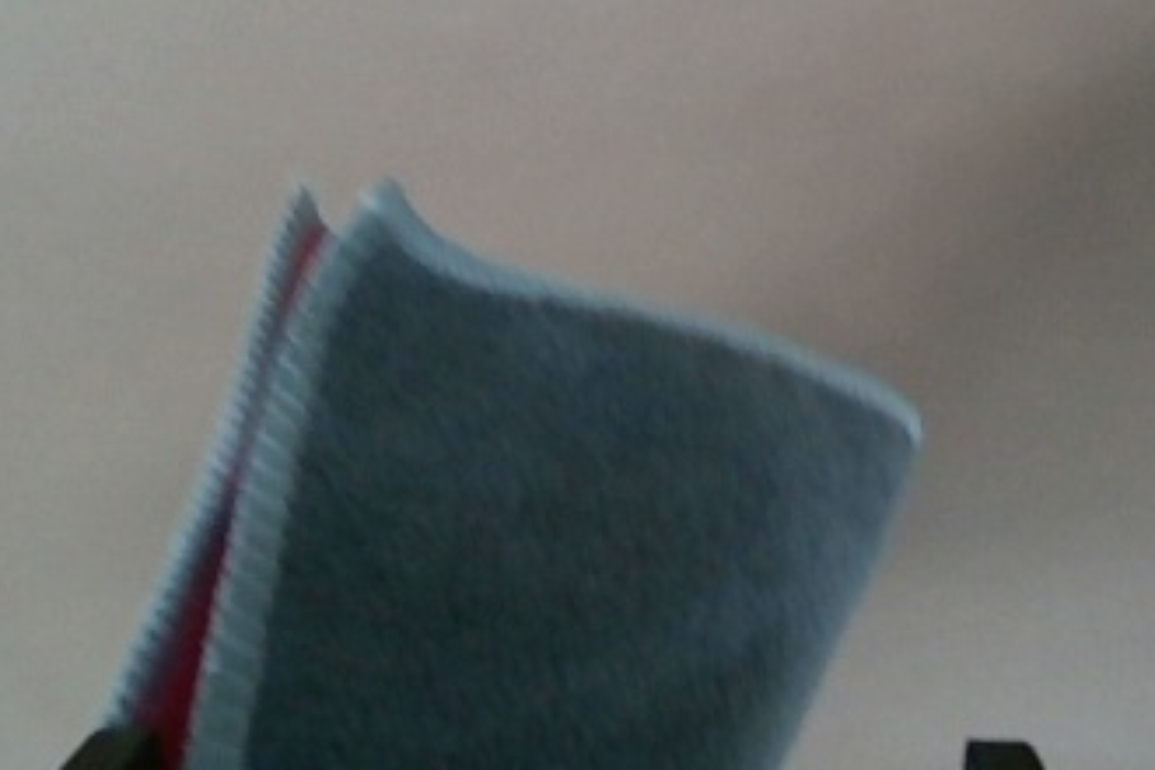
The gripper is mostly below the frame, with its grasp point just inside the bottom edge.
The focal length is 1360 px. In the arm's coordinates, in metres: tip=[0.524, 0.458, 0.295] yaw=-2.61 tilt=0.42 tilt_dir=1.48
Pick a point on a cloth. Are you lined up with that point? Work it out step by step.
Cloth: pixel (526, 554)
Where the gripper would land: (642, 593)
Error right in the picture ≈ -0.015 m
Error up in the picture ≈ 0.008 m
Picture right, in the arm's axes = (cos(yaw), sin(yaw)) = (cos(-2.61), sin(-2.61)) = (-0.862, -0.507)
Picture up, in the arm's axes = (-sin(yaw), cos(yaw)) = (0.507, -0.862)
Move = error right × picture right + error up × picture up = -0.015 × (-0.862, -0.507) + 0.008 × (0.507, -0.862) = (0.017, 0.001) m
Goal = tip + move = (0.524, 0.458) + (0.017, 0.001) = (0.541, 0.459) m
Distance to move = √(0.017² + 0.001²) = 0.017 m
Lined up (within 0.02 m)? 0.017 < 0.02, so yes
